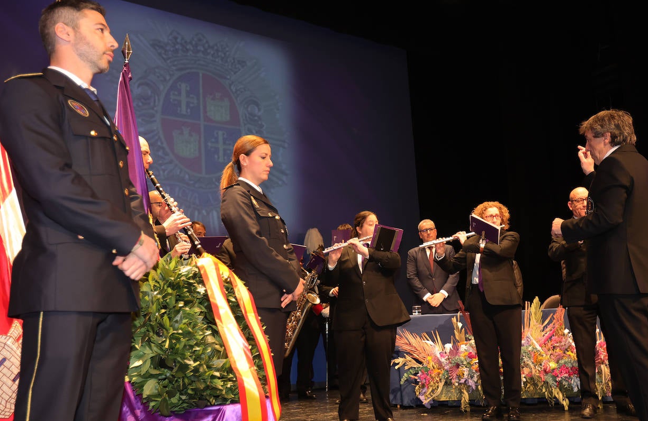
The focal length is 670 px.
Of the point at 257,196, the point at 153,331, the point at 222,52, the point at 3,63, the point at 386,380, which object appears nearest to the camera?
the point at 153,331

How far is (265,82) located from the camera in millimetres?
7620

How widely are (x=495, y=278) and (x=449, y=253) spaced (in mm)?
1927

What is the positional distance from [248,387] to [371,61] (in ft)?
23.6

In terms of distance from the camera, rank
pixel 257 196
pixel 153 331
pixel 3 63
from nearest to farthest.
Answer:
pixel 153 331 → pixel 257 196 → pixel 3 63

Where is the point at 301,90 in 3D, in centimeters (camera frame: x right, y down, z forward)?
(-27, -145, 806)

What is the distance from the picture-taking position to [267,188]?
24.7 ft

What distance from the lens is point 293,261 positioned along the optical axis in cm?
342

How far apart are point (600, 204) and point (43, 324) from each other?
257 centimetres

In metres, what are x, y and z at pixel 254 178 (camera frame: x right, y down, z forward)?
(-0.37, -0.17, 3.57)

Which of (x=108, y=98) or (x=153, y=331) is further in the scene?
(x=108, y=98)

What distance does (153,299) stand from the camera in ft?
7.76

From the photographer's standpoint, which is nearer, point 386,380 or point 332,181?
point 386,380

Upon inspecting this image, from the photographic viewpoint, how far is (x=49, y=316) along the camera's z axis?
165 cm

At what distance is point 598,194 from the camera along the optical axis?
3245 millimetres

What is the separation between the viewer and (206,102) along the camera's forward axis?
7.04m

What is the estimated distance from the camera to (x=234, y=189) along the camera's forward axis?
3.40m

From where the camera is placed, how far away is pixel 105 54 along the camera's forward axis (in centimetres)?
193

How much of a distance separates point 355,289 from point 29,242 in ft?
10.2

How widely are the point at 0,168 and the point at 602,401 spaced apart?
4769mm

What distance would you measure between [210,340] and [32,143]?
1.02 m

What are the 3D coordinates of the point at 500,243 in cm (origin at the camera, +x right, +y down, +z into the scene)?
(127, 24, 480)
